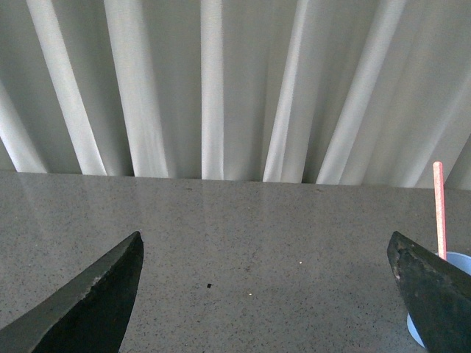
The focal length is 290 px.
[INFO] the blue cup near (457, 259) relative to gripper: right by 24.4 cm / down by 17.3 cm / forward by 16.4 cm
